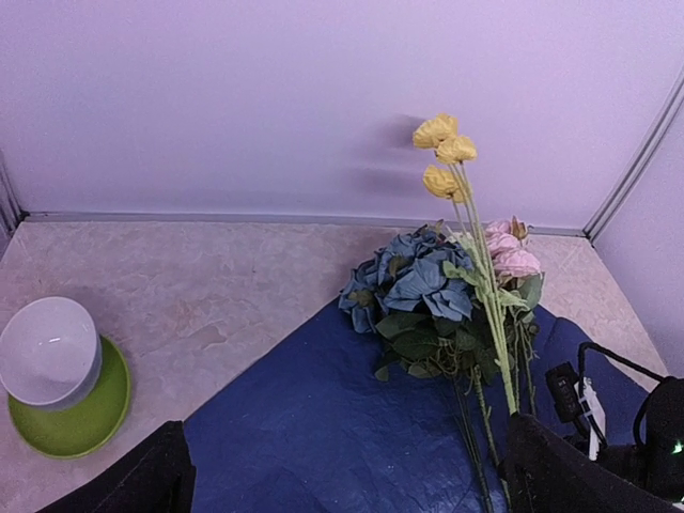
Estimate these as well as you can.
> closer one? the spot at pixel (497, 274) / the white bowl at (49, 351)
white bowl at (49, 351)
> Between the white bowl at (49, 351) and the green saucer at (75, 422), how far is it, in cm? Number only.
8.0
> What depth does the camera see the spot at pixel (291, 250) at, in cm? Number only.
52.2
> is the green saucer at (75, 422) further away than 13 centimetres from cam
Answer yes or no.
yes
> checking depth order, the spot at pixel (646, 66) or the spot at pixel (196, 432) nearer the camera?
spot at pixel (196, 432)
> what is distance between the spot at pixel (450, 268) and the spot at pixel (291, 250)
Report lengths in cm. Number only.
22.6
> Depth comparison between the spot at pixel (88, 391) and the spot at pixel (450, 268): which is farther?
spot at pixel (450, 268)
